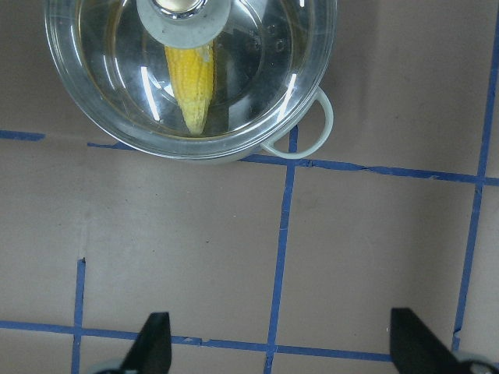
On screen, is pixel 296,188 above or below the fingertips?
In the picture, pixel 296,188 is above the fingertips.

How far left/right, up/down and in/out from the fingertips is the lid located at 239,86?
You'd move 2.5 centimetres to the left, 14.2 centimetres up and 26.0 centimetres forward.

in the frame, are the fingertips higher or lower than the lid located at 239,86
In the frame, the fingertips appear lower than the lid located at 239,86.

